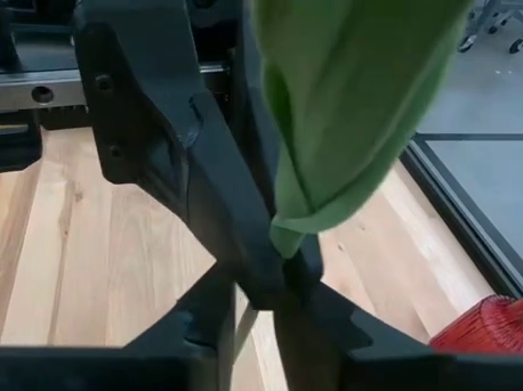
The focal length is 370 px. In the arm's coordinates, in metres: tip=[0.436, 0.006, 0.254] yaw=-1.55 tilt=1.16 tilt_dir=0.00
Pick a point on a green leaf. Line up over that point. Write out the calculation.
Green leaf: at (357, 53)
Going straight down, the gripper lands at: (257, 269)
Error right in the image ≈ 0.007 m
Error up in the image ≈ -0.009 m (measured in the arm's xy plane; from this camera angle, the point appears above the landing spot)
Image right, in the arm's axes = (cos(yaw), sin(yaw)) = (cos(-1.55), sin(-1.55)) = (0.021, -1.000)
Image up, in the arm's axes = (-sin(yaw), cos(yaw)) = (1.000, 0.021)
Move = error right · image right + error up · image up = 0.007 · (0.021, -1.000) + (-0.009) · (1.000, 0.021) = (-0.009, -0.007) m
Goal = tip + move = (0.436, 0.006) + (-0.009, -0.007) = (0.427, -0.001) m
Length of the move = √((-0.009)² + (-0.007)²) = 0.011 m
Lined up before moving (within 0.02 m)? 0.011 < 0.02, so yes
